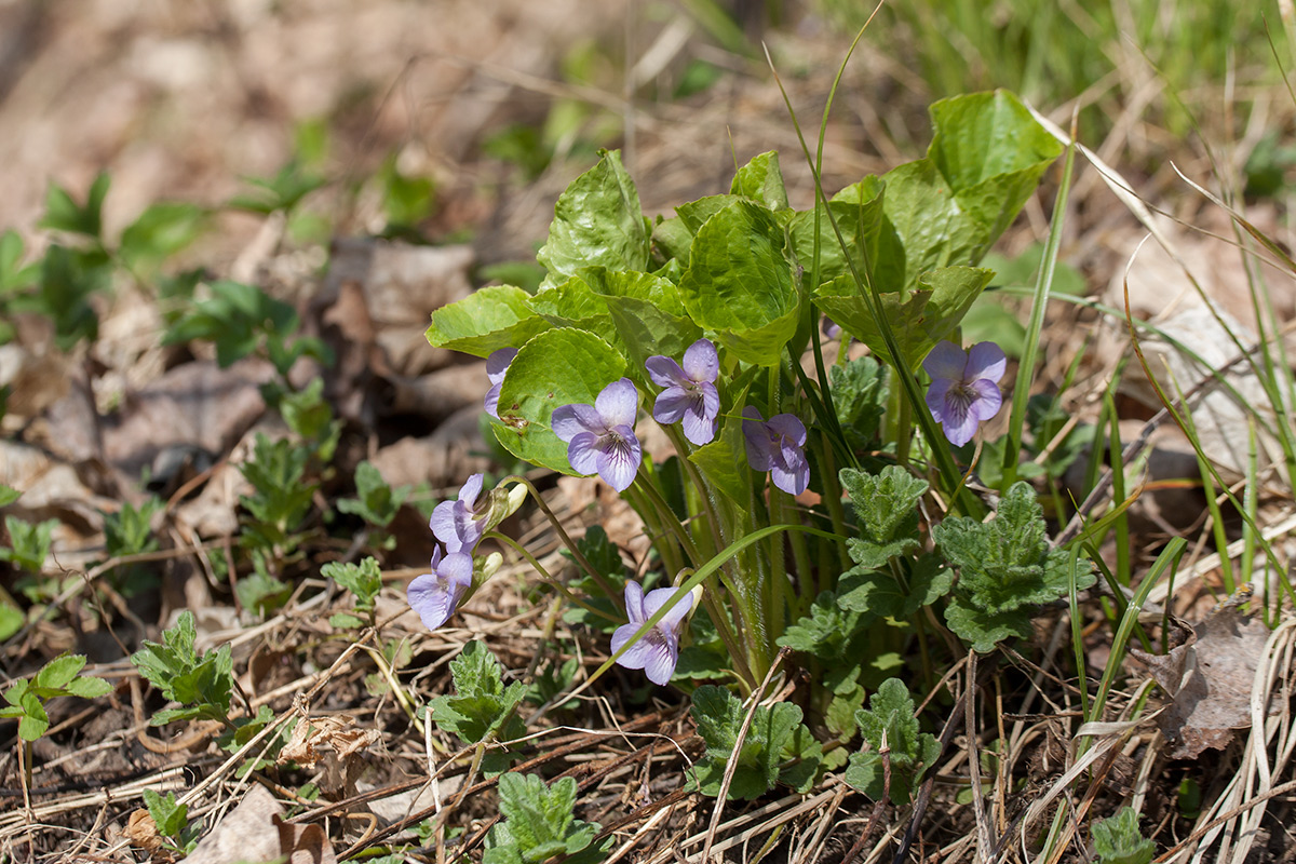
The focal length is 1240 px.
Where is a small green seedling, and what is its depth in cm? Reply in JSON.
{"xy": [1003, 570], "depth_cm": 27.5}
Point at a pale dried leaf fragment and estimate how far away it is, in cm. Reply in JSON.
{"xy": [1206, 680], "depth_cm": 29.6}
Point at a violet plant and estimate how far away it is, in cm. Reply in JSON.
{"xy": [769, 419], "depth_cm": 27.1}
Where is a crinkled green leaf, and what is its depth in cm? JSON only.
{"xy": [906, 310], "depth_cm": 26.5}
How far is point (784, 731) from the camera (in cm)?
28.6
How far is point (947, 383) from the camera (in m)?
0.279
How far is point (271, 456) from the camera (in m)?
0.397
